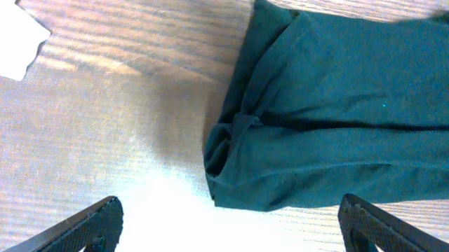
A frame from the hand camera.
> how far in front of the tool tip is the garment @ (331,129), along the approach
Around 13.6 cm forward.
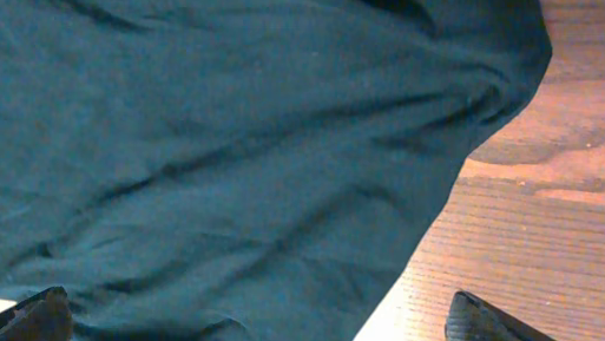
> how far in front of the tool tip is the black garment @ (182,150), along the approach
Around 14.2 cm forward.
